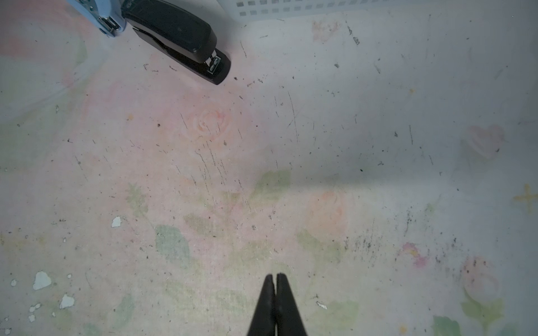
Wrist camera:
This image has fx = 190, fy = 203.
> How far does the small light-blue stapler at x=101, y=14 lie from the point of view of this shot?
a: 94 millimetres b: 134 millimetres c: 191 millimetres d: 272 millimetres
c: 191 millimetres
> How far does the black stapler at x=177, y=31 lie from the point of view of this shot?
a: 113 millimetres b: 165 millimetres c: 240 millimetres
b: 165 millimetres
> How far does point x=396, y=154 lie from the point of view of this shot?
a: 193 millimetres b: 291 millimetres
a: 193 millimetres
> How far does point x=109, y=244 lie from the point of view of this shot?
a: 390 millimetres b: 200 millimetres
b: 200 millimetres
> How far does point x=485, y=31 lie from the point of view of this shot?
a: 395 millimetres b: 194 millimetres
b: 194 millimetres
